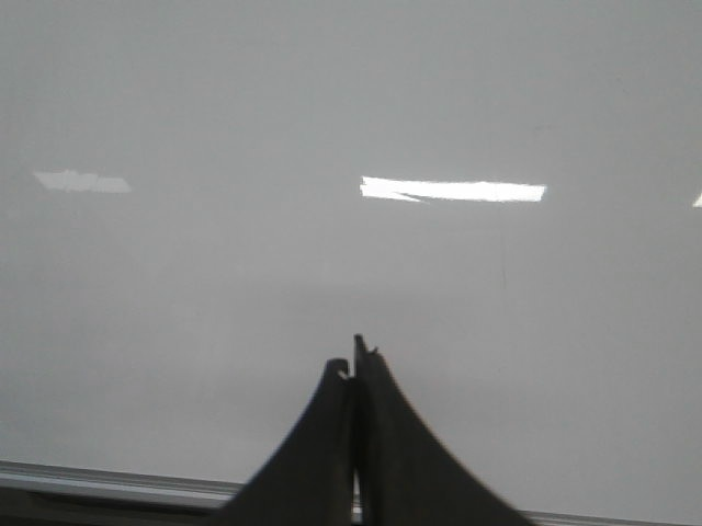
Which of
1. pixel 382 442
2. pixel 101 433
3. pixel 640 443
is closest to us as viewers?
pixel 382 442

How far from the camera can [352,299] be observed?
0.348 metres

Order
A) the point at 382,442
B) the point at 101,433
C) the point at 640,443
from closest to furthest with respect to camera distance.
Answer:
the point at 382,442 < the point at 640,443 < the point at 101,433

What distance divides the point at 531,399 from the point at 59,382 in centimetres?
31.0

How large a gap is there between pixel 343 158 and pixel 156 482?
0.249 metres

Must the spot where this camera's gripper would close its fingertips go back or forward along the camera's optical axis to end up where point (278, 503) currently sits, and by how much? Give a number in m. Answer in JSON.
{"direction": "back", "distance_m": 0.051}

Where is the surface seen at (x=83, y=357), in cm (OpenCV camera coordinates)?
(-17.8, 7.2, 36.7)

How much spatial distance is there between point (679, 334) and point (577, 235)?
8.3cm

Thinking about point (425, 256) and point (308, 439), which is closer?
point (308, 439)

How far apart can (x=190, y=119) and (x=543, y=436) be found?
30.6cm

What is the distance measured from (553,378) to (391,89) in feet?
0.690

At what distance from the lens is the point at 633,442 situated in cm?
32.6

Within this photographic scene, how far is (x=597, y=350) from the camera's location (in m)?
0.331

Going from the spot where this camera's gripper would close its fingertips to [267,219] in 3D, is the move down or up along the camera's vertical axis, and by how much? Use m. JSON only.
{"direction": "up", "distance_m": 0.052}

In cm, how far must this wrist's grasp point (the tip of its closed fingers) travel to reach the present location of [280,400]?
24.7

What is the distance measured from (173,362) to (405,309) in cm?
15.7

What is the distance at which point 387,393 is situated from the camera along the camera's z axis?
0.309 feet

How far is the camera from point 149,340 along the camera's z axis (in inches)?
14.27

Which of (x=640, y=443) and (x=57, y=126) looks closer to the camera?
(x=640, y=443)

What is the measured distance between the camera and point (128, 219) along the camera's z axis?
0.369m

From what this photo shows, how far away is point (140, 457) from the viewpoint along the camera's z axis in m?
0.363

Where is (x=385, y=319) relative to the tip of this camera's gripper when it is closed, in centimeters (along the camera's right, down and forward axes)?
(2.1, 1.2, 22.8)

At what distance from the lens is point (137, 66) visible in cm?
37.3

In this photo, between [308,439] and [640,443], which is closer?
[308,439]

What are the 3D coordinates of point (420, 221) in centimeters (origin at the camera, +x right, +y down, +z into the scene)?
(4.7, -1.8, 34.8)

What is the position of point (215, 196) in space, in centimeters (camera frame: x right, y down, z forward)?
(-8.9, -3.6, 36.4)

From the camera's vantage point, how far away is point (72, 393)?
0.368 meters
